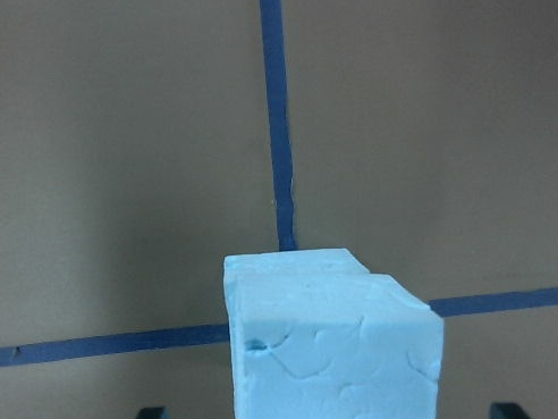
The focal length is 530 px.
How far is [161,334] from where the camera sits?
0.274 metres

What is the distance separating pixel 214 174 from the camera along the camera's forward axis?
0.267 metres

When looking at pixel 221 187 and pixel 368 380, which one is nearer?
pixel 368 380

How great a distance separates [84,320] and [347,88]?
0.179 m

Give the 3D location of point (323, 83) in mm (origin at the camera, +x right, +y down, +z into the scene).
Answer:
(22, -63, 266)

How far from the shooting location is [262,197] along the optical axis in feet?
0.885

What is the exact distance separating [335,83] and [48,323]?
0.625 feet

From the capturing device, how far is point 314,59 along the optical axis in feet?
0.867

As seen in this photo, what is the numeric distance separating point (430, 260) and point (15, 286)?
0.215 metres

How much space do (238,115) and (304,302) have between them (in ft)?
0.384

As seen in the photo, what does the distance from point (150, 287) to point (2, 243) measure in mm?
76

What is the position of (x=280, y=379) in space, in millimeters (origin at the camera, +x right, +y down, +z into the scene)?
(1, 54, 166)

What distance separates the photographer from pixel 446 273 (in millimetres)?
281

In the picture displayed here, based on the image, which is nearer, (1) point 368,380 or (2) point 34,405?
(1) point 368,380

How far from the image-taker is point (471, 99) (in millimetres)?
272

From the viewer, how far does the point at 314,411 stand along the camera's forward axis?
6.59 inches

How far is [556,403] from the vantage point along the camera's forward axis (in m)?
0.294

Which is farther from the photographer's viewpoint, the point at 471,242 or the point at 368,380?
the point at 471,242

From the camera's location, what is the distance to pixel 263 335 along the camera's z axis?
165 millimetres

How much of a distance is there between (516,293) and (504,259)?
0.068ft

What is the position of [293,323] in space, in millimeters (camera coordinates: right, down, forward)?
(4, 36, 165)
